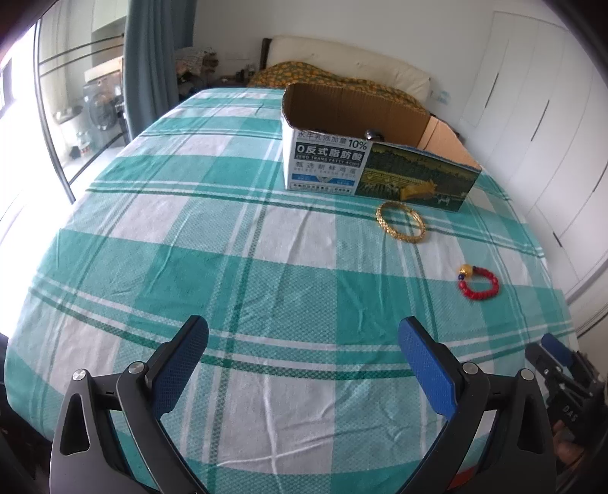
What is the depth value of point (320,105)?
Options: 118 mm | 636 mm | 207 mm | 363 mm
363 mm
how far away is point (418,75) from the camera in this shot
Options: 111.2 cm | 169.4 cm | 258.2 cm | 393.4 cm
169.4 cm
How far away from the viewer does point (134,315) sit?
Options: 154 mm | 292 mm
154 mm
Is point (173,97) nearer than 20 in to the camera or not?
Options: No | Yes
No
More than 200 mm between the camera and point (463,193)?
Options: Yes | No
Yes
